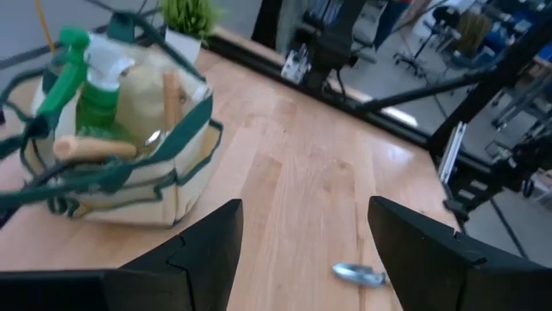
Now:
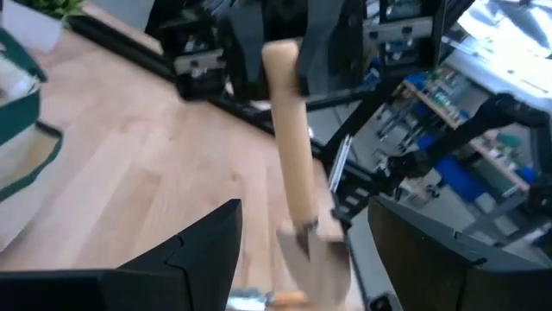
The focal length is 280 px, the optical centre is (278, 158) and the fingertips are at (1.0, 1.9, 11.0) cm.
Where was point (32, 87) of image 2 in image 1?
[206, 93]
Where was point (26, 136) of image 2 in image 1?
[204, 129]
